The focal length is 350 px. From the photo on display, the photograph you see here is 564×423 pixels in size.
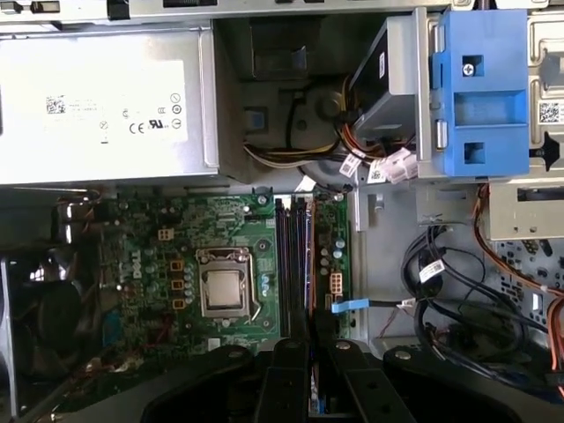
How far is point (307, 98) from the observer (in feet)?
1.091

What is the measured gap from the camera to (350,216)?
33.8cm

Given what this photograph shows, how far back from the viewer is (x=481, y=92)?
17.3 cm

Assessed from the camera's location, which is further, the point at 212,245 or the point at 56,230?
the point at 212,245

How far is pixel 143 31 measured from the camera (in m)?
0.181

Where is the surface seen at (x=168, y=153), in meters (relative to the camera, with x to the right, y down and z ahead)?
(-0.061, -0.033, 0.185)

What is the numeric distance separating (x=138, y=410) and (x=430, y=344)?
0.869 ft

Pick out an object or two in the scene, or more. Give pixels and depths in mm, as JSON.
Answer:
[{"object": "silver CPU", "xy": [224, 292], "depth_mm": 328}, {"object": "grey power supply", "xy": [97, 105], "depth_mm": 183}, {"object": "green motherboard", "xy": [141, 256], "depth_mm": 332}]

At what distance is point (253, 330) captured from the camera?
0.335m

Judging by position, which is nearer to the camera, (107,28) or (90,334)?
(107,28)

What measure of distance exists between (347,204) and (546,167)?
173 millimetres

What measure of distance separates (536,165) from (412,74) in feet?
0.266

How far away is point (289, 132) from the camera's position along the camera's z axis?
33.2 cm

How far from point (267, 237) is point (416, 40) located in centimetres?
20.7

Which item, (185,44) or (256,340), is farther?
(256,340)

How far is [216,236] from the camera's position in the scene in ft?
1.084

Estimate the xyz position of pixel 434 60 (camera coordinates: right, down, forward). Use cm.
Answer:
(7.9, -8.0, 17.8)

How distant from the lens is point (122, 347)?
13.25 inches
